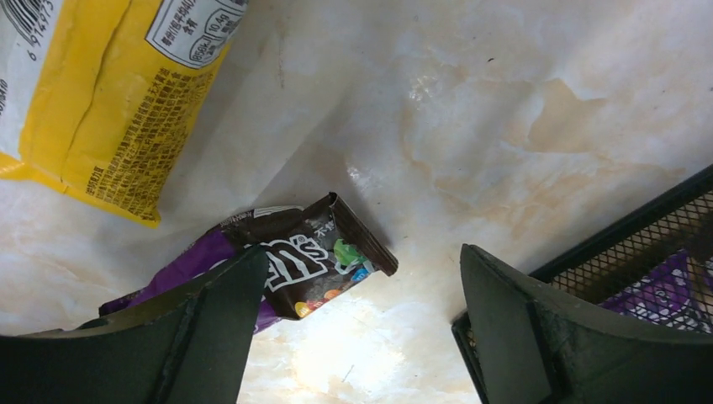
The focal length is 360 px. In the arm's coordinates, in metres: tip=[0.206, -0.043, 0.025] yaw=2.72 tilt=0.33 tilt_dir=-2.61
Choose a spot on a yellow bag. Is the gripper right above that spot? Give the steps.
Yellow bag: pixel (110, 63)
Where the gripper would land: (362, 249)
Error right in the picture ~ -0.061 m
Error up in the picture ~ 0.080 m
Picture right, in the arm's axes = (cos(yaw), sin(yaw)) = (cos(2.72), sin(2.72)) = (-0.912, 0.409)
Picture up, in the arm's axes = (-sin(yaw), cos(yaw)) = (-0.409, -0.912)
Move = error right * picture right + error up * picture up = -0.061 * (-0.912, 0.409) + 0.080 * (-0.409, -0.912) = (0.023, -0.098) m
Target = tip + move = (0.206, -0.043) + (0.023, -0.098) = (0.229, -0.141) m
Distance to move = sqrt(0.023**2 + (-0.098)**2) = 0.101 m
Lined up (within 0.02 m)? 0.101 >= 0.02, so no
